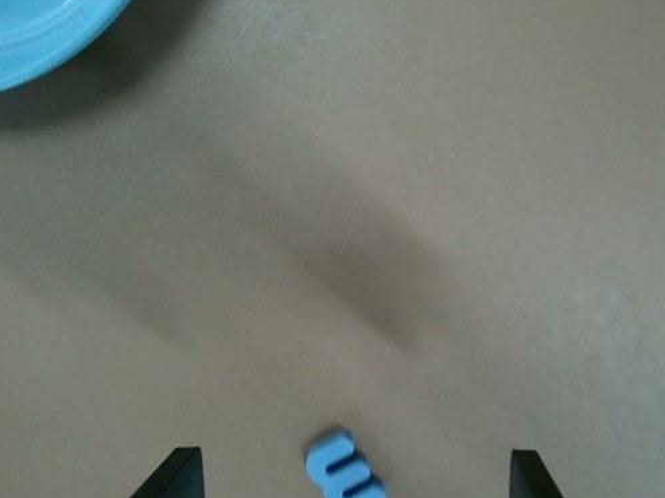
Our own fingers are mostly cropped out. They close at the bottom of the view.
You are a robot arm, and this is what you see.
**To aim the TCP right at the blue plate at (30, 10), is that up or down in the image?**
Up

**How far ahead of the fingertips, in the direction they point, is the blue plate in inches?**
1.3 inches

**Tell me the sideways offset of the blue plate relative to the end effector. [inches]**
4.6 inches to the left

